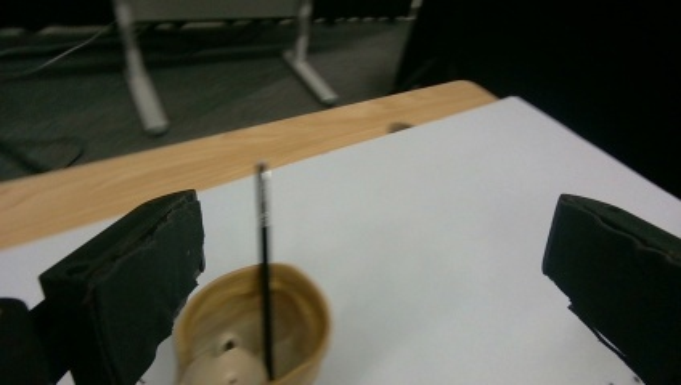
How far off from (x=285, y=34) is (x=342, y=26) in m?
0.437

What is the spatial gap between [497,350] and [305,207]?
0.201m

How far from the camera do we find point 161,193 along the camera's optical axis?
13.39 inches

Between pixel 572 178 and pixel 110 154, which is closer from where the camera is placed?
pixel 572 178

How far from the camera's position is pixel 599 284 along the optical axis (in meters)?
0.073

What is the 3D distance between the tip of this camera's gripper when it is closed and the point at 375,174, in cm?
27.9

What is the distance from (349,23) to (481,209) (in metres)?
2.298

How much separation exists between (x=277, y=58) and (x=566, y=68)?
1.331 metres

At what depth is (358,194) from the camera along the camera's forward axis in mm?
362

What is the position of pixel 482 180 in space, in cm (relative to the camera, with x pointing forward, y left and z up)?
(42.0, -17.1, 1.5)

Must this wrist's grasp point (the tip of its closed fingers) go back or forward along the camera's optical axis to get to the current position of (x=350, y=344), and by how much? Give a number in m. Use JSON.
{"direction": "forward", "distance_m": 0.139}

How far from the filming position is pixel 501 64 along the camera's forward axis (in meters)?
1.288

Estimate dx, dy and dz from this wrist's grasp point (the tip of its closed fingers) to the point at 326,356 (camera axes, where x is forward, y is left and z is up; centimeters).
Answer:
(13.0, 1.9, -10.8)

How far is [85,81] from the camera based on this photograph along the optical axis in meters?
1.428

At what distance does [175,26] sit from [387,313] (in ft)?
6.795

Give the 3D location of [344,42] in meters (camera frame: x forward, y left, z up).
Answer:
(2.120, -0.024, 0.918)

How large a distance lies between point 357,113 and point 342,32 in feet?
6.358

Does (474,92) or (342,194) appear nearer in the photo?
(342,194)

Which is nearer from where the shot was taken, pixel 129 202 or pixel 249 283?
pixel 249 283

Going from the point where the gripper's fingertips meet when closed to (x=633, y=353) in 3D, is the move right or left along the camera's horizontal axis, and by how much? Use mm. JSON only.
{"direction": "right", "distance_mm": 47}

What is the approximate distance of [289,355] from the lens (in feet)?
0.719

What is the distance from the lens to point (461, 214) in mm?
372

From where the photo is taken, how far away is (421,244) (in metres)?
0.332

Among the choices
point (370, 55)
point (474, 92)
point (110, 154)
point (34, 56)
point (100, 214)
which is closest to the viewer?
point (100, 214)

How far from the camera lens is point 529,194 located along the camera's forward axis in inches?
16.44

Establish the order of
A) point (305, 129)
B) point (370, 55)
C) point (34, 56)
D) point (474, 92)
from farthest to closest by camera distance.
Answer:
point (370, 55) → point (34, 56) → point (474, 92) → point (305, 129)

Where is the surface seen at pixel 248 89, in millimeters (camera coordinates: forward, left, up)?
(1599, 425, 478)
